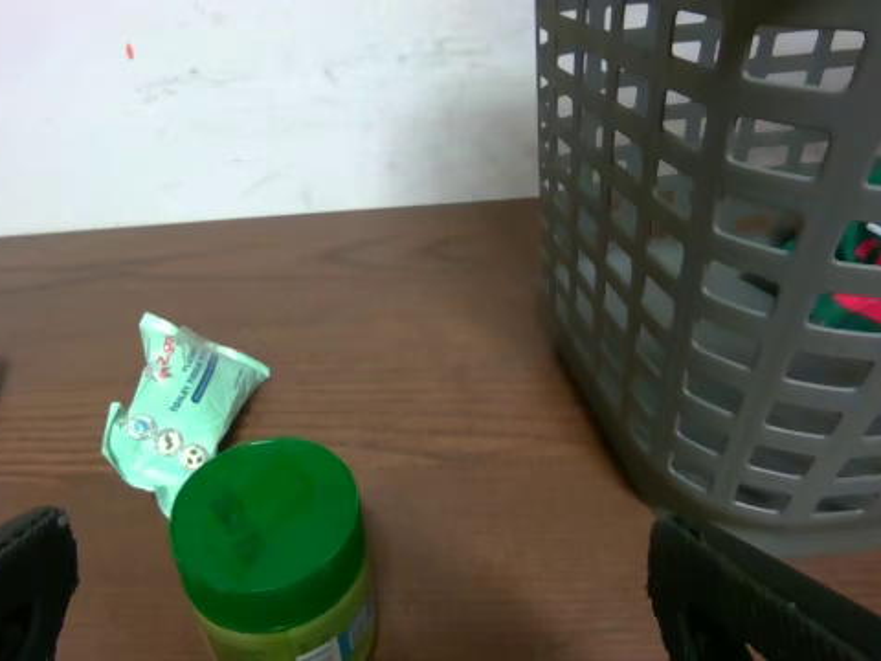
the mint-green sachet separation from fingertips:
25.8 cm
the green-lidded jar z distance from camera:
20.3 cm
lateral move to align with the green-lidded jar:
3.0 cm left
